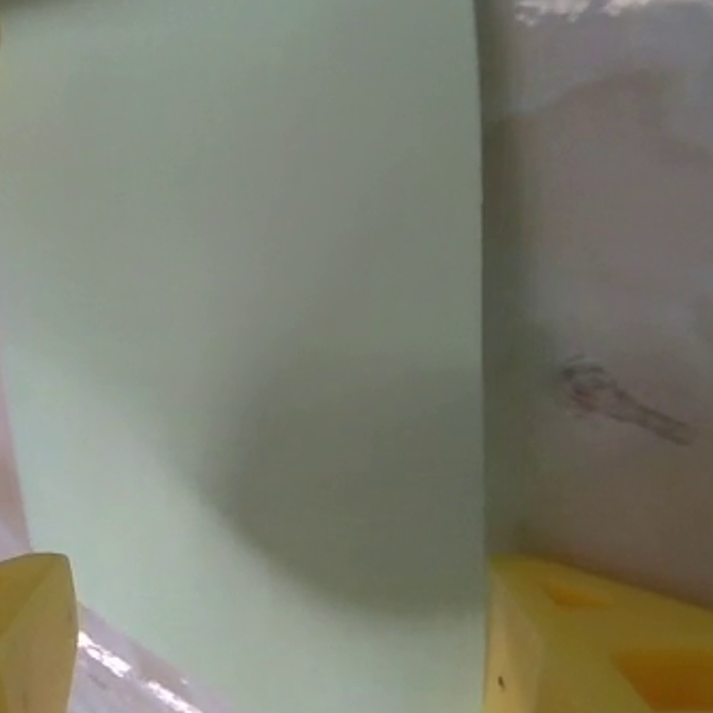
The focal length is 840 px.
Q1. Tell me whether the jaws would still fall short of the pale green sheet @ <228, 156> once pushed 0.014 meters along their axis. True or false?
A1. true

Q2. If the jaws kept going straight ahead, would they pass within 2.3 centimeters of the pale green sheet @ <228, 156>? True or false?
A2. false

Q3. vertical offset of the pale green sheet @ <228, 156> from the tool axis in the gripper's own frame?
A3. up: 0.041 meters

